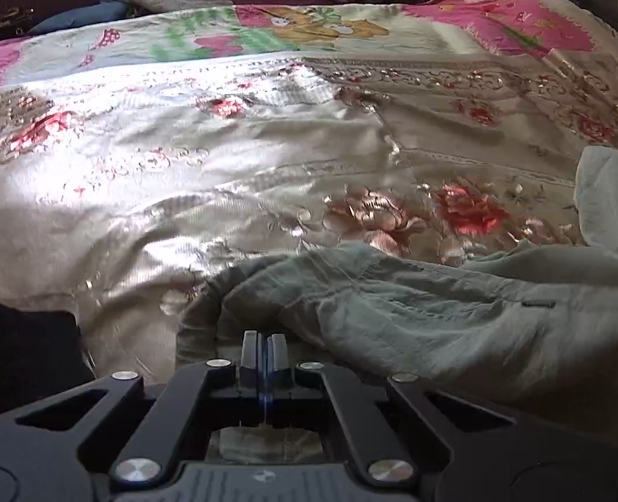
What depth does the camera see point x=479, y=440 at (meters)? Estimated at 0.067 m.
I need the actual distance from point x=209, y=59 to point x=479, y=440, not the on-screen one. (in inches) Just about 31.0 in.
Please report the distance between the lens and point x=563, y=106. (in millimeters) 709 mm.
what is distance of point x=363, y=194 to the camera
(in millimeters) 464 mm or so.
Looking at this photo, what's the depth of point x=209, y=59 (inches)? 28.4 in, roughly.
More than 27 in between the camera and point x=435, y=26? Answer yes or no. Yes.
